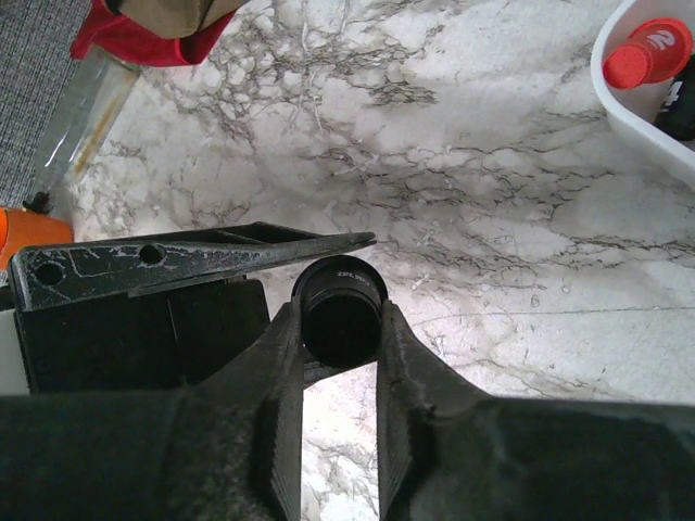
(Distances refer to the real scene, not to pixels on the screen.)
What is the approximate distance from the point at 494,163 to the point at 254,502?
31.7cm

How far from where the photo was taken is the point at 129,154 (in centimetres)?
57.8

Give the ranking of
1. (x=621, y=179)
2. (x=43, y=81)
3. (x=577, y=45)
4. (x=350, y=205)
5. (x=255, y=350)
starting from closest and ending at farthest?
(x=255, y=350)
(x=621, y=179)
(x=577, y=45)
(x=350, y=205)
(x=43, y=81)

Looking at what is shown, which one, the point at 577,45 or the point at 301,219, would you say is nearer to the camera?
the point at 577,45

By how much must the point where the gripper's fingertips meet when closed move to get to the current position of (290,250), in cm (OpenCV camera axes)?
(-1.7, -2.3, 1.8)

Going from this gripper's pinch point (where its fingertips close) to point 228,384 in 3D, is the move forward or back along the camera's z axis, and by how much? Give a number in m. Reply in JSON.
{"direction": "back", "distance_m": 0.071}

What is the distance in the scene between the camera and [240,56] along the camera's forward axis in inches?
19.66

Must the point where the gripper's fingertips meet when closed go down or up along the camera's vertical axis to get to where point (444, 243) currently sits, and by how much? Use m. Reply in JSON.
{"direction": "up", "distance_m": 0.033}

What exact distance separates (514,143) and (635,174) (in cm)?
8.5

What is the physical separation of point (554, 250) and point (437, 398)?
270 mm

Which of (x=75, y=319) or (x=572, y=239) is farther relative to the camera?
(x=572, y=239)

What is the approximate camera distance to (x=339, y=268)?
147mm

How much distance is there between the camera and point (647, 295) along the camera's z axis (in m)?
0.27

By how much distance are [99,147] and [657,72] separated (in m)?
0.66

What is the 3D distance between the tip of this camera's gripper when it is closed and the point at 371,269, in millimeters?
22

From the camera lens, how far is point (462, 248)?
1.101 feet

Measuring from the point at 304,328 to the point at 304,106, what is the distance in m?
0.36

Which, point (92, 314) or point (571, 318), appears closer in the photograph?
point (92, 314)

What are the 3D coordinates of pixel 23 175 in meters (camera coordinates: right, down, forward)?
(-0.517, -0.139, 0.667)

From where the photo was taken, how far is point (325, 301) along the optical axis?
12.8cm

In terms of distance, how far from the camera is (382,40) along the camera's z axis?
40.3 centimetres

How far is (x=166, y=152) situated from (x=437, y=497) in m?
0.56

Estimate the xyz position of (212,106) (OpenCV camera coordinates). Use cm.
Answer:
(-16.5, -18.7, 51.0)

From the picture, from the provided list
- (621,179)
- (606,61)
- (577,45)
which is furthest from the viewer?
(577,45)

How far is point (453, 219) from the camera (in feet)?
1.12

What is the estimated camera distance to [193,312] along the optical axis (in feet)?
0.60

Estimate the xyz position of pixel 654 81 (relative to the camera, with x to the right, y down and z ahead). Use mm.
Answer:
(184, -110, 255)
